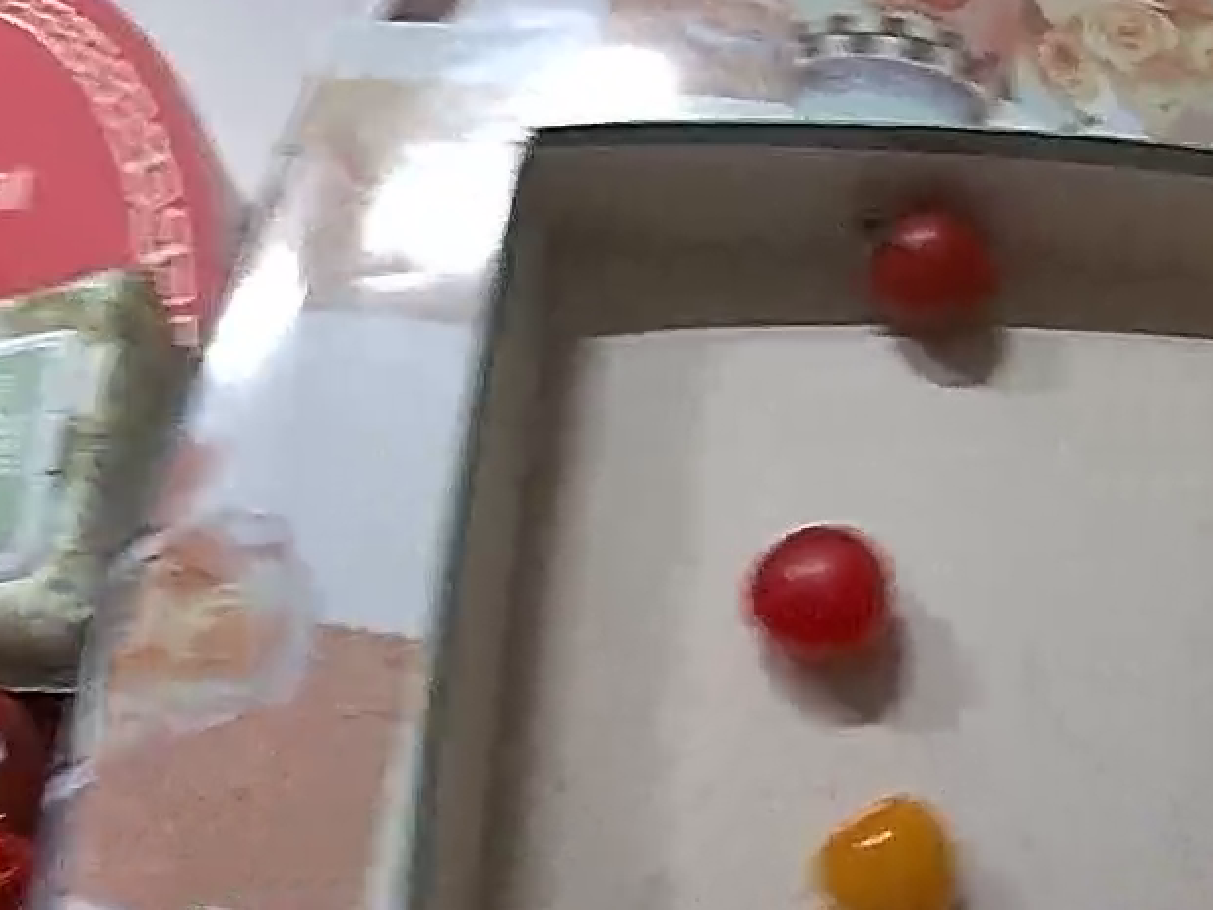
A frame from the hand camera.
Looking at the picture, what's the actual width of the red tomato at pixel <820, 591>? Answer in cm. 2.3
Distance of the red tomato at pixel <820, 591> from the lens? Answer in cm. 19.4
